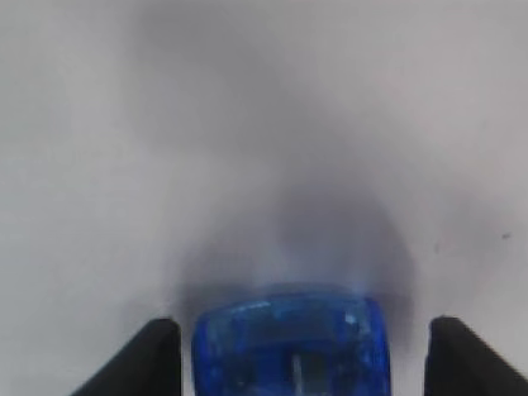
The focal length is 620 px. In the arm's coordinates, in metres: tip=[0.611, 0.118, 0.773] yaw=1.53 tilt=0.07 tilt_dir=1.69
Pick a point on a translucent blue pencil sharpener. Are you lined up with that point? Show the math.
Translucent blue pencil sharpener: at (289, 366)
Spot straight below the gripper: (304, 362)
Error right in the image: about -0.003 m
Error up in the image: about 0.007 m
Image right, in the arm's axes = (cos(yaw), sin(yaw)) = (cos(1.53), sin(1.53)) = (0.041, 0.999)
Image up, in the arm's axes = (-sin(yaw), cos(yaw)) = (-0.999, 0.041)
Move = error right * image right + error up * image up = -0.003 * (0.041, 0.999) + 0.007 * (-0.999, 0.041) = (-0.007, -0.003) m
New position = tip + move = (0.611, 0.118) + (-0.007, -0.003) = (0.604, 0.115) m
Distance to move = sqrt((-0.007)^2 + (-0.003)^2) = 0.008 m
Lined up (within 0.02 m)? 0.008 < 0.02, so yes
